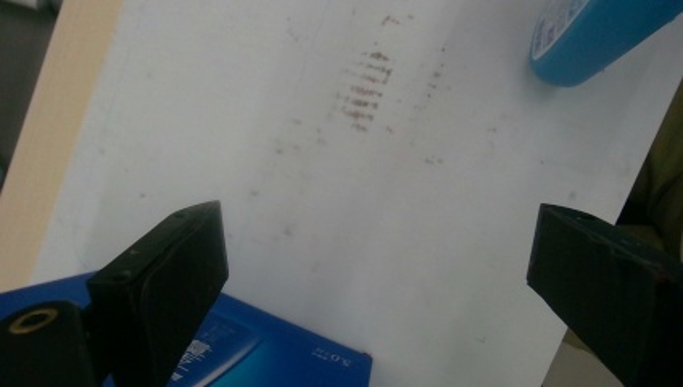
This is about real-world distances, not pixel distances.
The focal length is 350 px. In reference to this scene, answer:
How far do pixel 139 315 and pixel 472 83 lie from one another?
0.309 metres

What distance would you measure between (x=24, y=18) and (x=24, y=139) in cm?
121.5

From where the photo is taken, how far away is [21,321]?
0.191ft

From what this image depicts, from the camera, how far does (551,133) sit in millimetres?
297

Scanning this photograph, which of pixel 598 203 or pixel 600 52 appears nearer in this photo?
pixel 600 52

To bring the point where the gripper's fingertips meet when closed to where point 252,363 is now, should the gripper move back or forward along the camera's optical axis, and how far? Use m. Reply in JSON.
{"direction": "forward", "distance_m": 0.137}

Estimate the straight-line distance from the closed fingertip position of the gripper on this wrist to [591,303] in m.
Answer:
0.061

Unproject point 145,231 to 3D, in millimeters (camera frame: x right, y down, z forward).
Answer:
(-198, 38, 351)

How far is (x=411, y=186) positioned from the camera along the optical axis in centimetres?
31.3

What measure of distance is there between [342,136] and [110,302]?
0.273 meters

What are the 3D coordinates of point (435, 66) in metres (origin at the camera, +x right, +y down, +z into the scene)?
(0.083, -0.112, 0.309)

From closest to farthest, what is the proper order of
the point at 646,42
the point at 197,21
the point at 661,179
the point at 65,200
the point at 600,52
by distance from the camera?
the point at 600,52 < the point at 646,42 < the point at 197,21 < the point at 65,200 < the point at 661,179

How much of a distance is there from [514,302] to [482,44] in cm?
22.6

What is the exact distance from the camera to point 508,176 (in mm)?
302

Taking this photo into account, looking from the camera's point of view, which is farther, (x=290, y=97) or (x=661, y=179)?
(x=661, y=179)

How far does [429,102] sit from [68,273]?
405 millimetres

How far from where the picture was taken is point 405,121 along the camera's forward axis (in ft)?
1.027

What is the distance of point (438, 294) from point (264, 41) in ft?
0.931

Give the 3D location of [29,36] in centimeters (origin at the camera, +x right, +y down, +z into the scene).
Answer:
(-105.9, -53.5, 118.1)

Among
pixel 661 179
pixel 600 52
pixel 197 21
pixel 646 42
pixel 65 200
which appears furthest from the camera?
pixel 661 179

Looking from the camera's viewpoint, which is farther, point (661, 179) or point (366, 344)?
point (661, 179)

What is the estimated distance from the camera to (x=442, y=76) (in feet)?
1.011

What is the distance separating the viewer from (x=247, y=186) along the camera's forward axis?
335mm

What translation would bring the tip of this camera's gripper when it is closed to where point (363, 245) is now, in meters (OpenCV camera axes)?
(0.010, 0.040, 0.206)

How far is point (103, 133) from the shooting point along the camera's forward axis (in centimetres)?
35.6

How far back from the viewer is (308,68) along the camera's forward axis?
12.78 inches

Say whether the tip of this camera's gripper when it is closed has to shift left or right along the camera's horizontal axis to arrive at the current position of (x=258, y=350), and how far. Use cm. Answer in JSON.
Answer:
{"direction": "left", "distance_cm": 7.3}
